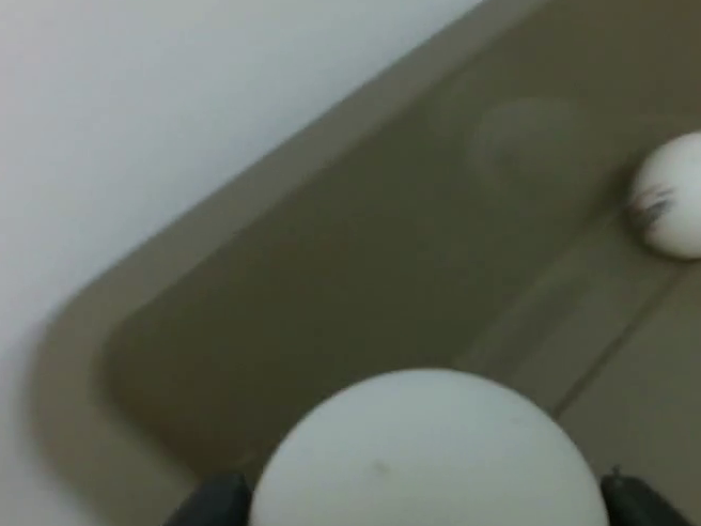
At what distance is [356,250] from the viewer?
0.778 feet

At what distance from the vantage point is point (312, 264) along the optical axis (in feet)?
0.744

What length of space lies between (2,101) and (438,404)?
119mm

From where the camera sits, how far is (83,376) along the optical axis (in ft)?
0.595

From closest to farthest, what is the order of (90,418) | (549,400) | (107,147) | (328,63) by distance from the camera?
1. (90,418)
2. (107,147)
3. (328,63)
4. (549,400)

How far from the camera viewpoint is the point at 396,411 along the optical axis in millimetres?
106

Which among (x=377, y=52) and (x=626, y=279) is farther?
(x=626, y=279)

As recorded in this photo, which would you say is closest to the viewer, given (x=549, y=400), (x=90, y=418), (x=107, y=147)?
(x=90, y=418)

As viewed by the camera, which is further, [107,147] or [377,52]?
[377,52]

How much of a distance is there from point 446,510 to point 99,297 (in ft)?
0.377

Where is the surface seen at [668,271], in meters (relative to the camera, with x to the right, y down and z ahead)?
(0.107, 0.003, 0.320)

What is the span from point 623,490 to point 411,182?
0.143 meters

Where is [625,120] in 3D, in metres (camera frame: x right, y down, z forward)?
(0.089, -0.046, 0.311)

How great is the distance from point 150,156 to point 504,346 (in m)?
0.129

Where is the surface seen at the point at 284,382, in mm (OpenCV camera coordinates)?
(-16, 29, 236)

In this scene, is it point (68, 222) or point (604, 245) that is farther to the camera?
point (604, 245)

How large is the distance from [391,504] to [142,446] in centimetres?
8.4

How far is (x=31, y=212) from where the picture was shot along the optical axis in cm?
20.4

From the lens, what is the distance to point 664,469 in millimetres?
265

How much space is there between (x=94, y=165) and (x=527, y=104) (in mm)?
121

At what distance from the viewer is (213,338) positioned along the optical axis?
211mm

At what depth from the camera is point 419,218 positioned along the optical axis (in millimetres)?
251

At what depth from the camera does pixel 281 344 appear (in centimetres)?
22.9
